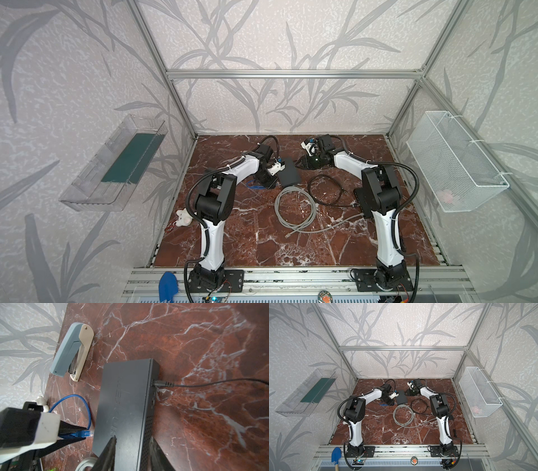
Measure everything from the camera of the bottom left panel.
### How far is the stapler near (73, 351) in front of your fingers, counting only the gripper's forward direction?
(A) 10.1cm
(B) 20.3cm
(B)

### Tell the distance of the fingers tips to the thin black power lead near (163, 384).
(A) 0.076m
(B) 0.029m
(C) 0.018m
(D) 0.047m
(A)

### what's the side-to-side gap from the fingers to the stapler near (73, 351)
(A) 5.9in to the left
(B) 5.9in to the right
(A)

